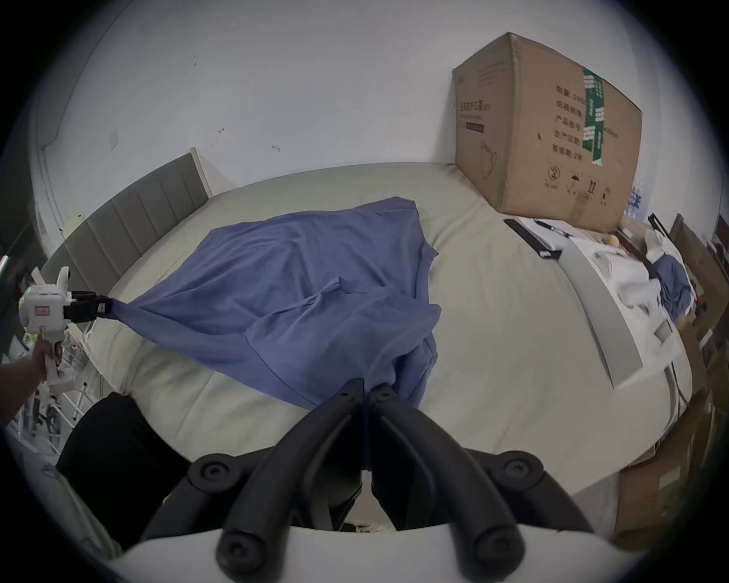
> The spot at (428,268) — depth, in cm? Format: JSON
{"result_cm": 31.6}
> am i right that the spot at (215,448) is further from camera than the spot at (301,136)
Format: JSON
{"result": false}
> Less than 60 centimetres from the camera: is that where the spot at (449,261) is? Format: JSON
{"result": true}
